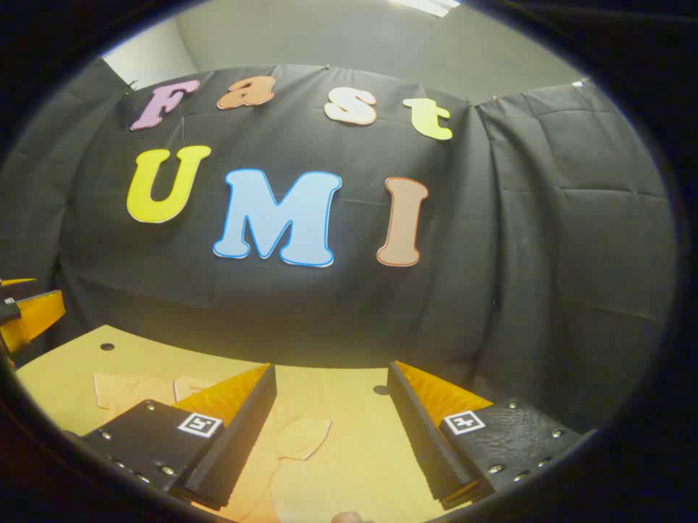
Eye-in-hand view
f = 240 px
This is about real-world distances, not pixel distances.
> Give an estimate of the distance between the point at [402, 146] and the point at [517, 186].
approx. 42.1 cm
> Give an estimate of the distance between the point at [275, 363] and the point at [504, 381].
approx. 71.8 cm
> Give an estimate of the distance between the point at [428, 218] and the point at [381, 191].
approx. 18.1 cm
